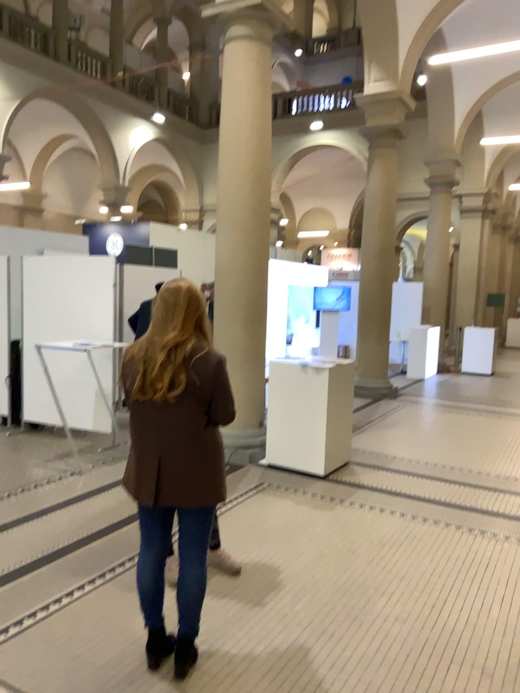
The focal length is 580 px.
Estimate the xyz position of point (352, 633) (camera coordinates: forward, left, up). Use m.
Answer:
(2.77, -0.44, -1.39)

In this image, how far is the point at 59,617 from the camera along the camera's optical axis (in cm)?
281

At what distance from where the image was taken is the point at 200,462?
7.66 ft

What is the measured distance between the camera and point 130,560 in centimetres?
344

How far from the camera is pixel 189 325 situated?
7.63ft

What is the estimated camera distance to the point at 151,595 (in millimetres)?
2445

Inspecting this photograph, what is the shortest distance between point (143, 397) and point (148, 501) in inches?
16.6

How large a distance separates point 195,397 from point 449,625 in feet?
5.85

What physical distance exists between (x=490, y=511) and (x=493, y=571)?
98 centimetres

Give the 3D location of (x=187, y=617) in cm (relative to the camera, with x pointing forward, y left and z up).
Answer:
(242, 31, -114)

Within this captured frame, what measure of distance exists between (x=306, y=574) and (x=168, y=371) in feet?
5.76

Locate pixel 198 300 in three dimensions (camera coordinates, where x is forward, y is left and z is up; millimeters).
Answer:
(2367, 260, 180)

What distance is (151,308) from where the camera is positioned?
93.7 inches

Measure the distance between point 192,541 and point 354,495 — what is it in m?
2.51

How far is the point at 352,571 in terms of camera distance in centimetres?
339

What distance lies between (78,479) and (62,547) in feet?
4.82

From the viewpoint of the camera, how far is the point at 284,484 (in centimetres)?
486

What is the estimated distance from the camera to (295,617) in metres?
2.89
